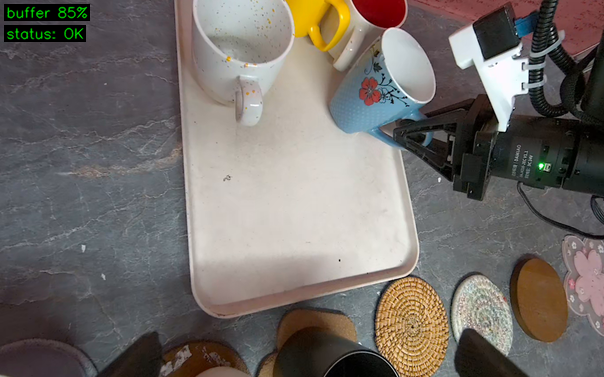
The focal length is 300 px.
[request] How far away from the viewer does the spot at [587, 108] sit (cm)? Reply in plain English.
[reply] Roughly 21.9cm from the viewpoint.
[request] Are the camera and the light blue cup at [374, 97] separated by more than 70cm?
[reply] No
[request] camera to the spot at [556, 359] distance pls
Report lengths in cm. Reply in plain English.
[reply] I'd estimate 44.1cm.
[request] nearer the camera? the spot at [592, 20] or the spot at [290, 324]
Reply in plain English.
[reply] The spot at [290, 324] is nearer the lens.
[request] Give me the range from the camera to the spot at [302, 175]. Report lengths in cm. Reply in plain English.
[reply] About 35.5cm.
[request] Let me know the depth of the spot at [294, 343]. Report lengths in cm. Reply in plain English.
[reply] 29.3cm.
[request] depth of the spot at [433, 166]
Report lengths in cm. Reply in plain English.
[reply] Estimated at 31.7cm.
